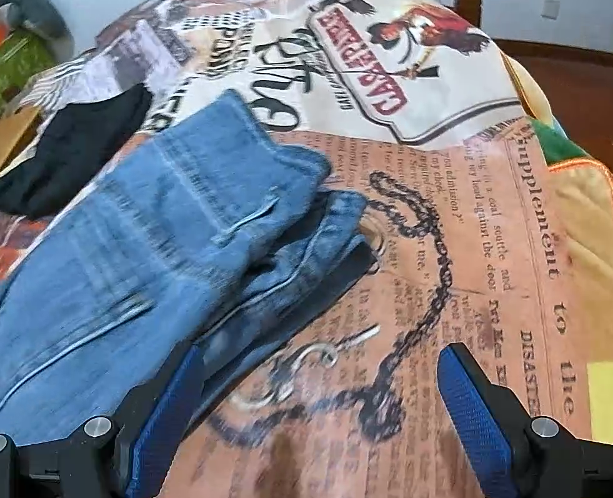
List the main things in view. Blue denim clothing, a black cloth item, a printed fabric cover and two gripper fingers are in view.
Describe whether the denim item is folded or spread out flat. It is folded.
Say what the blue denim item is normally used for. It is normally worn as clothing.
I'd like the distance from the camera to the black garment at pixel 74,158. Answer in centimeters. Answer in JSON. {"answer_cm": 45.8}
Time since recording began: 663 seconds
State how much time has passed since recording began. 663 seconds
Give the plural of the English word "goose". Geese
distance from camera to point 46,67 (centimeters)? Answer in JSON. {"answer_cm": 133.7}
